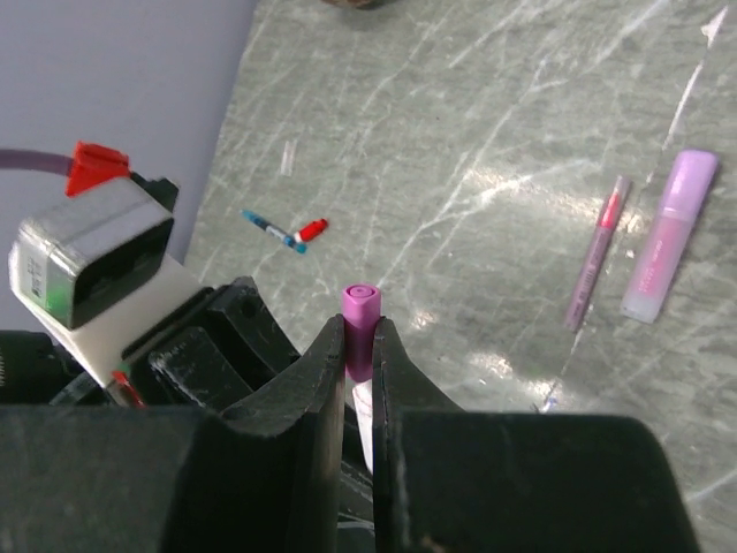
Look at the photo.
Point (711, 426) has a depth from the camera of 29.5 centimeters.
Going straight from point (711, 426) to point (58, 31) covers 67.3 centimeters.
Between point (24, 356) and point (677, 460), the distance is 38.5 centimeters.
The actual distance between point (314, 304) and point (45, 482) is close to 46.6 centimeters.
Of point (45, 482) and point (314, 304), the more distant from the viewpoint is point (314, 304).
